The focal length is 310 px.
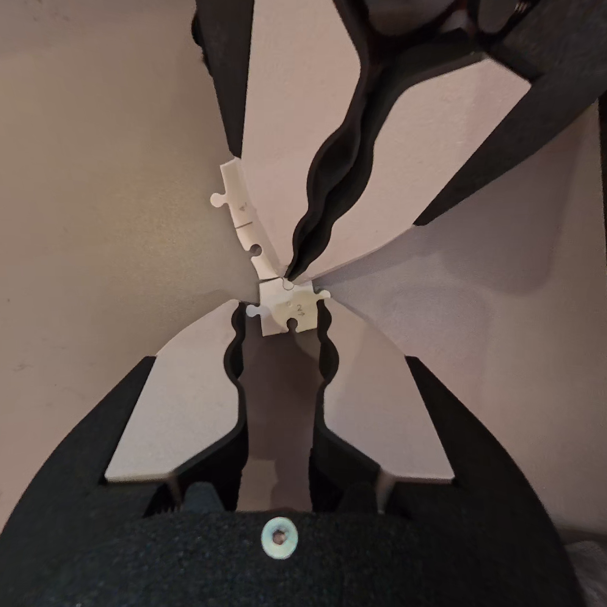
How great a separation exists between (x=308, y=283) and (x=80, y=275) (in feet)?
0.359

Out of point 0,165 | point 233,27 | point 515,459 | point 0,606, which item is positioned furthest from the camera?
point 515,459

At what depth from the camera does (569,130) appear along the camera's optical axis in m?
0.149

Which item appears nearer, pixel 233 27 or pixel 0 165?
pixel 233 27

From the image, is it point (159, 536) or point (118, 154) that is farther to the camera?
point (118, 154)

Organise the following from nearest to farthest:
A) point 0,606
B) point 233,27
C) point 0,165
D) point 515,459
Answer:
point 0,606
point 233,27
point 0,165
point 515,459

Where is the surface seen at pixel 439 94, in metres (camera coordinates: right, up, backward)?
(0.030, 0.047, -0.076)

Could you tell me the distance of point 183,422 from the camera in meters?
0.069

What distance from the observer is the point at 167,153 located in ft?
0.461

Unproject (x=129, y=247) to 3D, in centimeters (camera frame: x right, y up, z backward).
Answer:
(-8.3, 2.6, -14.2)

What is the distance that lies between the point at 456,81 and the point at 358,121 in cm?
7.5

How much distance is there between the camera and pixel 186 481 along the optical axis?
59 millimetres

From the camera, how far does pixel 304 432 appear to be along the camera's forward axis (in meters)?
0.152

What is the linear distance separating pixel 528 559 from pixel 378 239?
0.087 meters

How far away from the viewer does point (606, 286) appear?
0.154m

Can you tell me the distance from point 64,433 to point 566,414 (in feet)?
0.837

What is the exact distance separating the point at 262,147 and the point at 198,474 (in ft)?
0.283

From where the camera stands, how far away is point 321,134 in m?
0.086

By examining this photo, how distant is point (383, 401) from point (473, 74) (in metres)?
0.076

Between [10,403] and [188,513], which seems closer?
[188,513]

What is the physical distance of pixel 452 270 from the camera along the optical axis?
5.93 inches

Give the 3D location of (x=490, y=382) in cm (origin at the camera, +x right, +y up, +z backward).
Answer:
(9.1, -4.0, -15.5)

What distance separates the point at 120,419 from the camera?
0.225 feet
